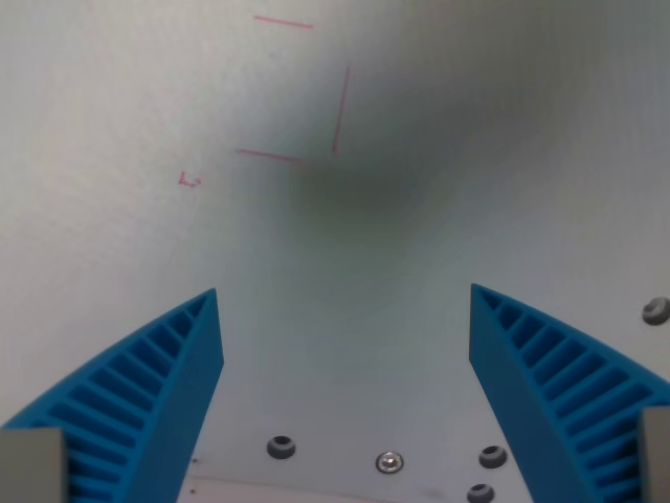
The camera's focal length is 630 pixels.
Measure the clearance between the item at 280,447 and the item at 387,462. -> 0.051 m
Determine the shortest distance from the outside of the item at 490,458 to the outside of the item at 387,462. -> 0.048 m
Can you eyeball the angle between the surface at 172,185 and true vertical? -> 90°
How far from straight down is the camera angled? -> 21°
